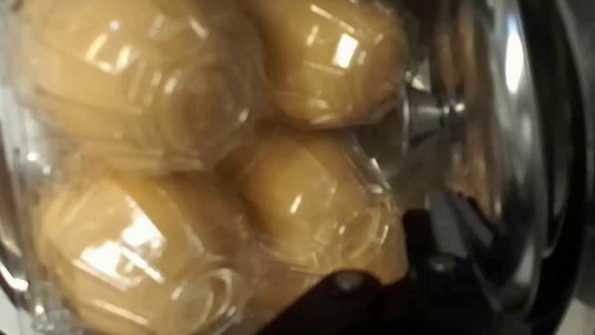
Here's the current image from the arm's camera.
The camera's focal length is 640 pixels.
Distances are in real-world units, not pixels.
What distance is there between the spot at (426, 294) and the spot at (439, 298)?
around 0.3 cm
What's the camera's distance to the spot at (426, 294)?
around 11.5 cm
Estimate how far from the lens the spot at (468, 192) is.
around 14.9 cm
Find out if the spot at (535, 220) is farther than 20 cm from the camera
no
What's the camera depth reading for the spot at (588, 235)?
around 11.8 cm
what depth is the spot at (455, 296) at
around 11.2 cm
What's the distance from my viewpoint to the spot at (439, 298)?
around 11.2 cm
What's the length of the vector from the spot at (588, 235) to the spot at (468, 192)?
around 3.5 cm
